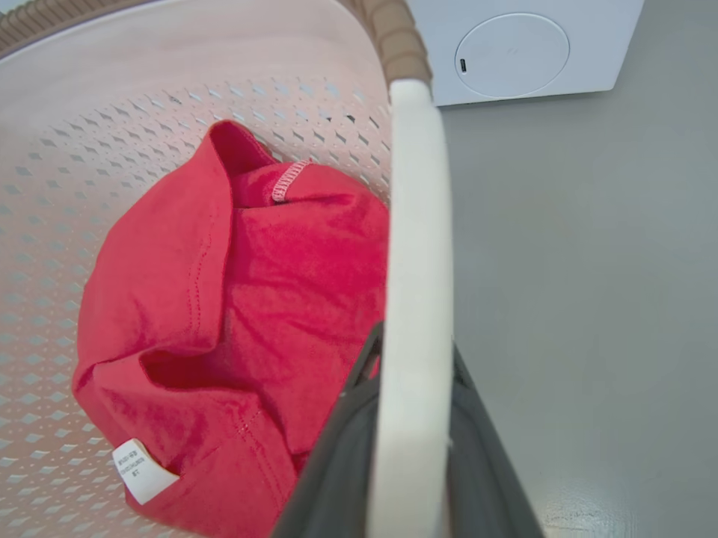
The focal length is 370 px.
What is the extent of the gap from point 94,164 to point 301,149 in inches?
4.86

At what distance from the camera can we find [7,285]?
21.2cm

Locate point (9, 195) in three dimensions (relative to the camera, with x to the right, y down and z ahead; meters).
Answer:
(-0.180, -0.038, 0.202)

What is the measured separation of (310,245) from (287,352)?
0.047 metres

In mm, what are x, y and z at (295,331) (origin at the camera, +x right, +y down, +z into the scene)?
(-27, 27, 161)

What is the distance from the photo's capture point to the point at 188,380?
0.528 ft

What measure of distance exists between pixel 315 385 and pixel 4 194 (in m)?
0.190

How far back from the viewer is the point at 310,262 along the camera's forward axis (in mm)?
165

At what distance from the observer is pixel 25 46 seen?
152 mm

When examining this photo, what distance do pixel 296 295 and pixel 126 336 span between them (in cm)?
7.4

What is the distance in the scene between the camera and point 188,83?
16.5 centimetres

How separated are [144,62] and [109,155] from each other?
2.87 inches

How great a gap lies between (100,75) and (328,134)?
10.1 cm

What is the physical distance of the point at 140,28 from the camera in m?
0.144

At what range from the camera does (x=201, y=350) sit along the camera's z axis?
0.523ft

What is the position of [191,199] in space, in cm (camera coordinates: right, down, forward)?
(-7.4, -3.1, 17.2)

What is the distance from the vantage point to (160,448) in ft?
0.537

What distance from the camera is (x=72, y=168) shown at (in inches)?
8.31
